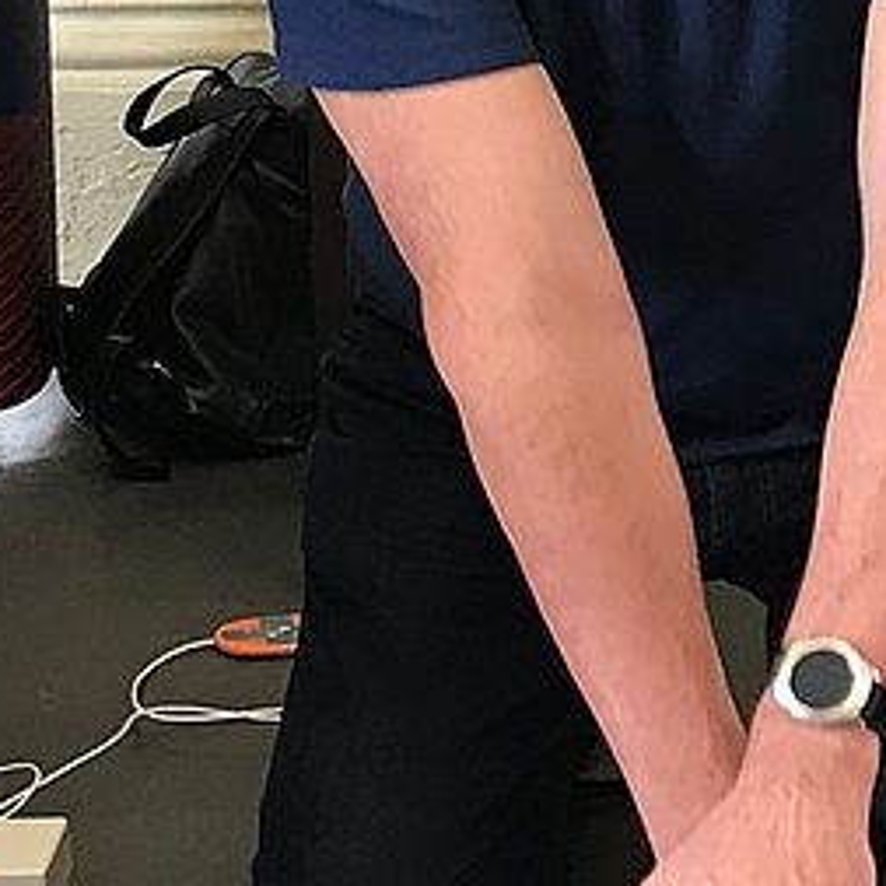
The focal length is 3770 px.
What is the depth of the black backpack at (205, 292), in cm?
322.3
